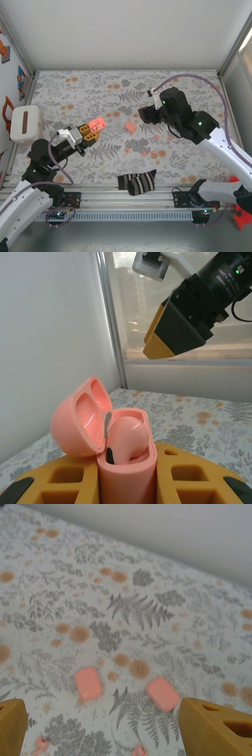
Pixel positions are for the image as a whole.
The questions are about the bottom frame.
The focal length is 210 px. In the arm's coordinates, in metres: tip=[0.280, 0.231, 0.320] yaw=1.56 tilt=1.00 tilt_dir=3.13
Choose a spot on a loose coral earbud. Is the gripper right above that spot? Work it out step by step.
Loose coral earbud: pixel (40, 745)
Going straight down, the gripper lands at: (103, 745)
Offset right in the picture: about -0.107 m
Offset up in the picture: about 0.000 m
Picture right, in the arm's axes = (cos(yaw), sin(yaw)) = (cos(1.56), sin(1.56)) = (0.011, 1.000)
Picture up, in the arm's axes = (-sin(yaw), cos(yaw)) = (-1.000, 0.011)
Move = offset right * picture right + offset up * picture up = -0.107 * (0.011, 1.000) + 0.000 * (-1.000, 0.011) = (-0.001, -0.107) m
New position = tip + move = (0.280, 0.231) + (-0.001, -0.107) = (0.279, 0.124) m
Length of the move = sqrt((-0.001)^2 + (-0.107)^2) = 0.107 m
Lined up (within 0.02 m)? 0.107 >= 0.02, so no
